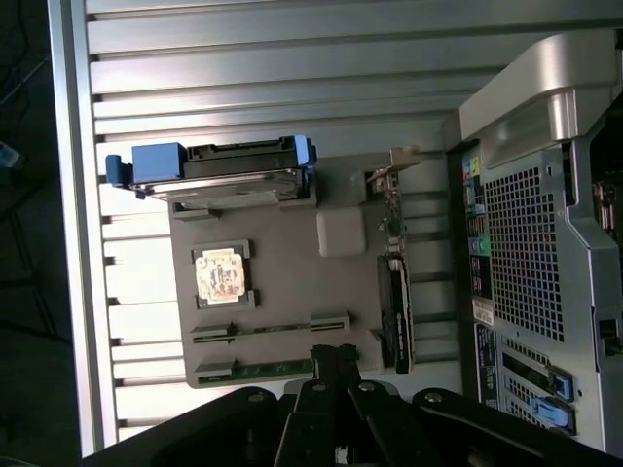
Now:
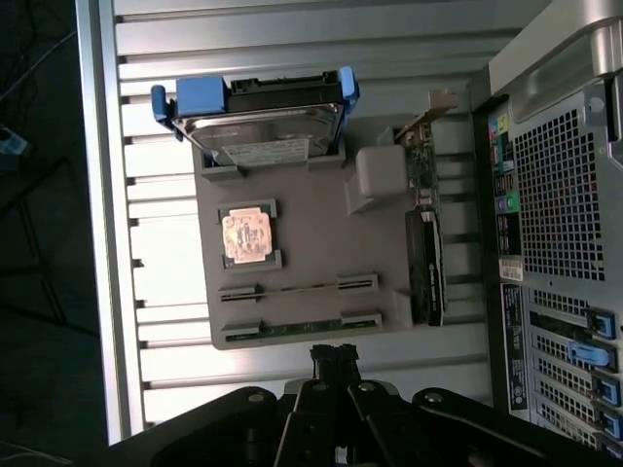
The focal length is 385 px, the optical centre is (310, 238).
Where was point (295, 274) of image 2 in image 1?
[269, 314]
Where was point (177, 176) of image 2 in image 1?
[152, 214]
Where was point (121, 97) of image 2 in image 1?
[96, 136]
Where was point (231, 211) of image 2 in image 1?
[204, 252]
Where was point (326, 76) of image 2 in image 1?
[283, 141]
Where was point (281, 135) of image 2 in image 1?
[244, 191]
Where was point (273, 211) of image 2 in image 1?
[246, 252]
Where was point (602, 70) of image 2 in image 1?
[558, 136]
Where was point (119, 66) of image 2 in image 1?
[94, 105]
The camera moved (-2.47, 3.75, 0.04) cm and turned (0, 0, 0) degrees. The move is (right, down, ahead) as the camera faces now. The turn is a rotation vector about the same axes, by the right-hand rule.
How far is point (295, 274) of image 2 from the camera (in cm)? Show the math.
In image 1: (269, 314)
Lens distortion: small
Without the rotation = (269, 314) rotated by (0, 0, 0) degrees = (269, 314)
Parallax in y = 314 - 274 = 40 px
Pixels from centre = 314 - 238 = 76 px
Depth = (focal length × move down - pixels from centre × move ahead) / parallax = (385 × 3.75 - 76 × 0.04) / 40 = (1443.75 - 3.04) / 40 = 1440.71 / 40 = 36.0 cm
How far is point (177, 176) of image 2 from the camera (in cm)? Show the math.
In image 1: (152, 214)
Lens distortion: small
Without the rotation = (152, 214) rotated by (0, 0, 0) degrees = (152, 214)
Parallax in y = 214 - 176 = 38 px
Pixels from centre = 214 - 238 = -24 px
Depth = (focal length × move down - pixels from centre × move ahead) / parallax = (385 × 3.75 - (-24) × 0.04) / 38 = (1443.75 - (-0.96)) / 38 = 1444.71 / 38 = 38.0 cm
